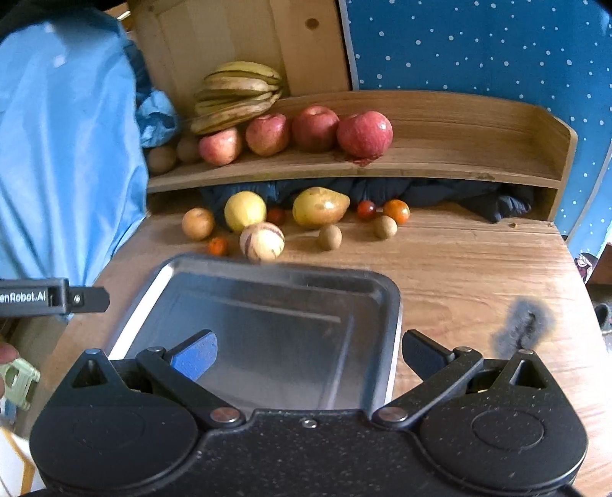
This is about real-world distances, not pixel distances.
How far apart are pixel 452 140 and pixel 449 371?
14.80 inches

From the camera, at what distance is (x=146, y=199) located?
0.46 m

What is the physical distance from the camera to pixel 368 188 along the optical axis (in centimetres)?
35.4

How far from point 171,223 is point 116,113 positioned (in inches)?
8.93

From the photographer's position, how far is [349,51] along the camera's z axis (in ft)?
1.04

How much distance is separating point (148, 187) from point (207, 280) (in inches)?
9.14

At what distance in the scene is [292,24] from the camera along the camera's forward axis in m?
0.30

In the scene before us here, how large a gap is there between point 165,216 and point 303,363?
0.38 m

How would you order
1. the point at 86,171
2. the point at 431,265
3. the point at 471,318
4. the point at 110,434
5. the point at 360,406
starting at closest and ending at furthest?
1. the point at 110,434
2. the point at 360,406
3. the point at 471,318
4. the point at 431,265
5. the point at 86,171

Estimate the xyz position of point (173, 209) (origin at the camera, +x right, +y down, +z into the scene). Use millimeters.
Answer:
(-250, -99, 478)

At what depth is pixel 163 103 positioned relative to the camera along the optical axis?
379 mm

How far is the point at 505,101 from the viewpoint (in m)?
0.29

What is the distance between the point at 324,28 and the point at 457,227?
324mm

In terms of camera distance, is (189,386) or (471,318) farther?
(471,318)

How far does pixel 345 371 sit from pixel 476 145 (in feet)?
1.11

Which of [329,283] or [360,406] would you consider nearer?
[360,406]

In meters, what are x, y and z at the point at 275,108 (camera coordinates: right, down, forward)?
(-0.051, -0.234, 0.385)

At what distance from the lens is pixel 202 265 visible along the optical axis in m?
0.34

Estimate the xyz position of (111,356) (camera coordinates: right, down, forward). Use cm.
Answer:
(-22.9, 10.7, 26.0)

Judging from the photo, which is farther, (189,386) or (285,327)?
(285,327)

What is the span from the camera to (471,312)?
24.0 cm

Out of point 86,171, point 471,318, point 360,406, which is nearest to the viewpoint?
point 360,406

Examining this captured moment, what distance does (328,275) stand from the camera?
0.29m
